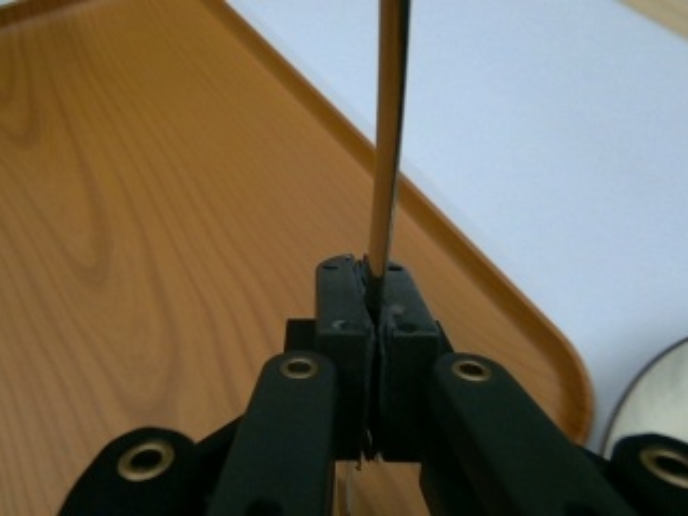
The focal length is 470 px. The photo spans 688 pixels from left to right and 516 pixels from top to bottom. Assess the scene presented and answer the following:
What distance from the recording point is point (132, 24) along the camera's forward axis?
11.54 inches

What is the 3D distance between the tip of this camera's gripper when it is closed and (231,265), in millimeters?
110

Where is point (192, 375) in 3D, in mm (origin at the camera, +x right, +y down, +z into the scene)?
(-61, 47, 183)

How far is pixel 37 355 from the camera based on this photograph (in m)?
0.183

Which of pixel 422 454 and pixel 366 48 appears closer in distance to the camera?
pixel 422 454

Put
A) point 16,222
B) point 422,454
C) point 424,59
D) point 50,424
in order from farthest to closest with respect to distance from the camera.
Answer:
1. point 424,59
2. point 16,222
3. point 50,424
4. point 422,454

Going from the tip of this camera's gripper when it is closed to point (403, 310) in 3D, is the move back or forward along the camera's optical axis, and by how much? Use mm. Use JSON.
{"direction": "back", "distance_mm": 28}

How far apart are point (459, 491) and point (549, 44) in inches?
12.52

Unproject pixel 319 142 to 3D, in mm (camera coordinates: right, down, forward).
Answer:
(-14, -61, 250)

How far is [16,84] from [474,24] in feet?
0.947

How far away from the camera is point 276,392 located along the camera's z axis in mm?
65

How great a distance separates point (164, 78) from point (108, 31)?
64mm

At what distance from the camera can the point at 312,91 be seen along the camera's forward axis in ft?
0.842

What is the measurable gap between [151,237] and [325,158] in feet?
0.315

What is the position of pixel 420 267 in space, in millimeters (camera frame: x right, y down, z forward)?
(34, 4, 215)

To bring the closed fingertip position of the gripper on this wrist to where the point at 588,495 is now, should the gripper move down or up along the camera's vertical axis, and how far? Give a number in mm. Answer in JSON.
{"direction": "down", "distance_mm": 18}

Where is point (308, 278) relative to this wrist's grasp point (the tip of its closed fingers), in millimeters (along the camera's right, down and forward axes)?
(-17, 3, 96)

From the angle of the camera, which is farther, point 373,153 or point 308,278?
point 373,153

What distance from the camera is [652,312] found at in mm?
213

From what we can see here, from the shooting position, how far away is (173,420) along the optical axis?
17.4 centimetres

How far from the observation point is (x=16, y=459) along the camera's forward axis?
16.3 centimetres

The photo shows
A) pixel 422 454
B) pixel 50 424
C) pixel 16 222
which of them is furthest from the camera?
pixel 16 222

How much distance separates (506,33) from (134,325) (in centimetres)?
28.8

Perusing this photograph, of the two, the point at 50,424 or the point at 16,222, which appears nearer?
the point at 50,424

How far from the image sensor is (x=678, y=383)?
17.7 centimetres

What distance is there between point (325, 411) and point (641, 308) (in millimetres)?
202

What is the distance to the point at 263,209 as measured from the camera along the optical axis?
0.741 ft
